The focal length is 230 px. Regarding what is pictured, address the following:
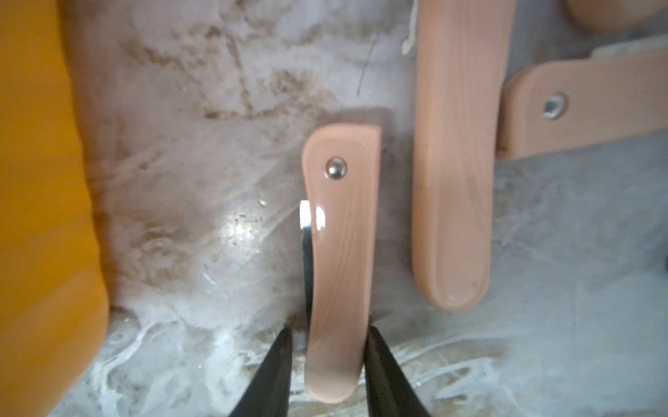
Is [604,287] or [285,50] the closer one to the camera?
[285,50]

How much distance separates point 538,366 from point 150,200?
16.5 centimetres

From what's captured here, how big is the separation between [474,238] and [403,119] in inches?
1.51

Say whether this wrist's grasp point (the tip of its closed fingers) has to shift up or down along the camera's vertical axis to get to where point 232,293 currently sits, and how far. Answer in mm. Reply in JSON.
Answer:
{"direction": "up", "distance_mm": 20}

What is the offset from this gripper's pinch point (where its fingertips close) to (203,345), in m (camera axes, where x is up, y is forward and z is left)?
(-0.003, 0.002, 0.053)

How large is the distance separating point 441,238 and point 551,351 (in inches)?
3.28

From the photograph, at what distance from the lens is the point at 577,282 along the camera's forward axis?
0.087m

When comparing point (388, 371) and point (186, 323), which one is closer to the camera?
point (388, 371)

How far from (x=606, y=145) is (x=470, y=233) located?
49 mm

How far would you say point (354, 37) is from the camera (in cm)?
6.1

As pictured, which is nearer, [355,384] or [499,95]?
[499,95]

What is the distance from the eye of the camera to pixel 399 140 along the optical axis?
0.069 m

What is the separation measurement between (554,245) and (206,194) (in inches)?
4.72

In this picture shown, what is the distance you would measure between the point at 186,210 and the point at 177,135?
23mm

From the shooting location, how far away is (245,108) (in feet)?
0.219

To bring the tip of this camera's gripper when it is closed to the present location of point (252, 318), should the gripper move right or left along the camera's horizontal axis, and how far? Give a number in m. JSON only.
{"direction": "left", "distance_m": 0.031}

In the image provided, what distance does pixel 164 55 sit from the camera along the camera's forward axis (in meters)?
0.062

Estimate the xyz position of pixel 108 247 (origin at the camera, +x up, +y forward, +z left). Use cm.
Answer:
(-1.3, 8.2, 7.7)

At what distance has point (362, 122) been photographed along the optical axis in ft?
0.222

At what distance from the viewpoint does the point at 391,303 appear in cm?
9.0

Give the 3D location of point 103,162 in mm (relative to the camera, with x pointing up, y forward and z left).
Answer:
(13, 72, 69)

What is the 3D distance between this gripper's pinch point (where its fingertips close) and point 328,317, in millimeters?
24

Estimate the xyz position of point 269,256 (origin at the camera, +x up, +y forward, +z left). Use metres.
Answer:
(-0.016, 0.083, 0.021)

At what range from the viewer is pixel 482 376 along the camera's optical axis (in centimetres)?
10.3

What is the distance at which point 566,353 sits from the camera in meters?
0.099
